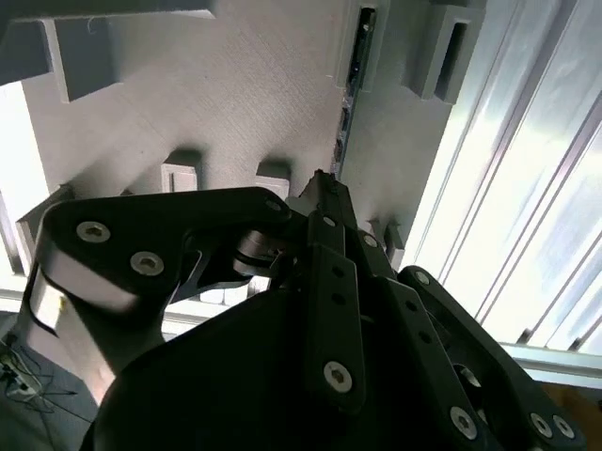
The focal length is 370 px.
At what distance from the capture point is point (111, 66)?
169 millimetres

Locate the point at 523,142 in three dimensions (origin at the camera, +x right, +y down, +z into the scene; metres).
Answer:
(0.116, -0.042, 0.191)

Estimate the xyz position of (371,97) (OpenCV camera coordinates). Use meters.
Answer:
(0.034, -0.059, 0.176)

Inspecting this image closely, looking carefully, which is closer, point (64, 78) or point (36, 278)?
point (36, 278)

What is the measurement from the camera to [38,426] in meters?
1.854

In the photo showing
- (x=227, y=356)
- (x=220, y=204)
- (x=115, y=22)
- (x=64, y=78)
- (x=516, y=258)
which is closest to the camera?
(x=227, y=356)

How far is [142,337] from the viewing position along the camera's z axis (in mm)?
74

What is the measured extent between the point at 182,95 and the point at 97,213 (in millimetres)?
113

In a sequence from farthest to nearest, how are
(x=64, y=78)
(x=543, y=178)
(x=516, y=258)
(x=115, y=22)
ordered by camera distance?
(x=516, y=258) > (x=543, y=178) > (x=115, y=22) > (x=64, y=78)

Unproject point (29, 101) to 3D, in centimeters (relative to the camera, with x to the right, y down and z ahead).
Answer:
(-13.3, -5.9, 18.1)

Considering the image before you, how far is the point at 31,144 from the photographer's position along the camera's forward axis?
19.9cm

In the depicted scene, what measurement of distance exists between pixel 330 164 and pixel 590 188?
0.477ft

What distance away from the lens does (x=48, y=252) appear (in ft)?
0.236

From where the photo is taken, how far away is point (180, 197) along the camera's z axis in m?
0.100

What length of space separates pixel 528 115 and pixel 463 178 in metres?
0.043

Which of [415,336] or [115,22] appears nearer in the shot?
[415,336]

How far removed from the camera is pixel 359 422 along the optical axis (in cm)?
6.7

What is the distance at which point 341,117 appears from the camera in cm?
16.8

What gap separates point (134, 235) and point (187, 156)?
4.71 inches

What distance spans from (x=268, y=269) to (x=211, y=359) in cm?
4.9

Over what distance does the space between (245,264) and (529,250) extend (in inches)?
7.63

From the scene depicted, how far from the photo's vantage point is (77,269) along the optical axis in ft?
0.232

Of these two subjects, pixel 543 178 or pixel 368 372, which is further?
pixel 543 178
